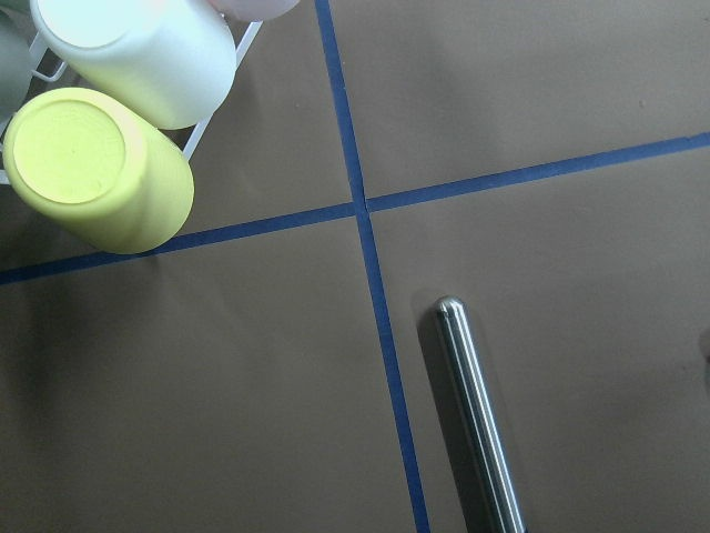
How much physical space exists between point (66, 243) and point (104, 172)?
195 mm

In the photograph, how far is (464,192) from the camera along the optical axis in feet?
1.211

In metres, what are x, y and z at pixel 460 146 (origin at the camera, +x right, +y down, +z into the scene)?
(0.075, -0.087, 0.366)

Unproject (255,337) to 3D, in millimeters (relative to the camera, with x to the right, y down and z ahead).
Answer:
(-73, 50, 378)

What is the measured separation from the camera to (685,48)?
0.357 metres

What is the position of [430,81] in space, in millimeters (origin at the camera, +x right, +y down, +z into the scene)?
(54, -132, 363)

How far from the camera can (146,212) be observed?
0.248m

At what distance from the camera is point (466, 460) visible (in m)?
0.379

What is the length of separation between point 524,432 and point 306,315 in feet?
0.593

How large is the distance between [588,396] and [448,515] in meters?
0.135

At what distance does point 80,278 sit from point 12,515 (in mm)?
188

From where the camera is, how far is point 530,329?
0.373 metres

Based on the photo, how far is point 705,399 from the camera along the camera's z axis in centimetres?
37.2

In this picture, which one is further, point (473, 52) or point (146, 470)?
point (146, 470)

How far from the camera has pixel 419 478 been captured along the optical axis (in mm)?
381

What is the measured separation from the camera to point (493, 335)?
37.4 cm

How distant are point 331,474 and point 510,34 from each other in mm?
341

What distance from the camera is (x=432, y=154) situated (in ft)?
1.203

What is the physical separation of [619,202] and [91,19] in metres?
0.339
